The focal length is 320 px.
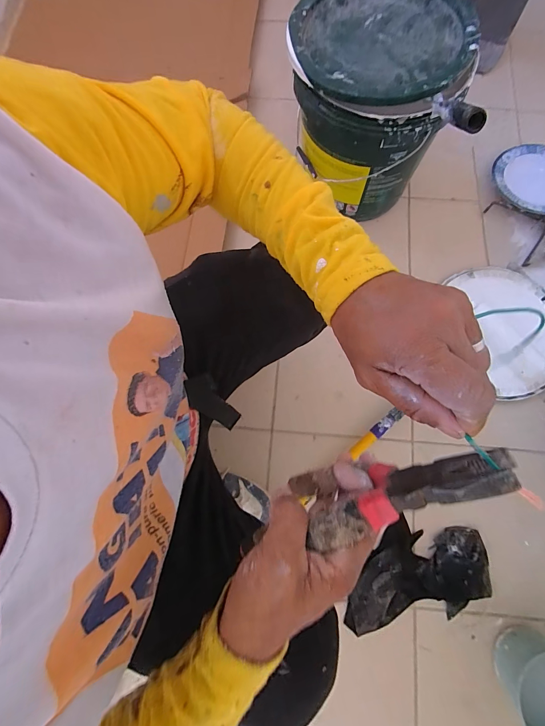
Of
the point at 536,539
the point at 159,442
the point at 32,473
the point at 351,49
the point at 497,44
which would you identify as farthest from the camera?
the point at 497,44

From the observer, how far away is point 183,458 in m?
0.350

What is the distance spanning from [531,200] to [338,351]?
63.0cm

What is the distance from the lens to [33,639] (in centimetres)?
17.4

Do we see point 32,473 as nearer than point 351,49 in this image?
Yes

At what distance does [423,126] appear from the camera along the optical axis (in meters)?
0.481

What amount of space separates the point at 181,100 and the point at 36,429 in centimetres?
25.1

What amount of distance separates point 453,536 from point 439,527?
2.8cm

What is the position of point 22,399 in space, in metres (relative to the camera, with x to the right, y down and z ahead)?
(-0.109, 0.014, 0.151)

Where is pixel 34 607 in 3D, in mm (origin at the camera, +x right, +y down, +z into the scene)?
(-109, 111, 170)

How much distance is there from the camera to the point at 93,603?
0.734 ft

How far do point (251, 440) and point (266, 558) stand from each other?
53.0 cm

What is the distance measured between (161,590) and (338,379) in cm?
49.5

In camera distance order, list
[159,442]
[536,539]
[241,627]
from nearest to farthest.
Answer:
[241,627], [159,442], [536,539]

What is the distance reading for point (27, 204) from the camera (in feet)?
0.465

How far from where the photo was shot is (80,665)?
0.660ft

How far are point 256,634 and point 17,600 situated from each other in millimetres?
130

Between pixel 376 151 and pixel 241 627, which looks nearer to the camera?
pixel 241 627

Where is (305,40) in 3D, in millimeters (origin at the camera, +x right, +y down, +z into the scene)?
(57, -554, 484)

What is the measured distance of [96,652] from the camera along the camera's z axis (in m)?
0.210

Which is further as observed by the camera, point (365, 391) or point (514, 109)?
point (514, 109)

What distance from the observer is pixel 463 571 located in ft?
2.094

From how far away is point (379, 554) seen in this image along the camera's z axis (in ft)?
2.204
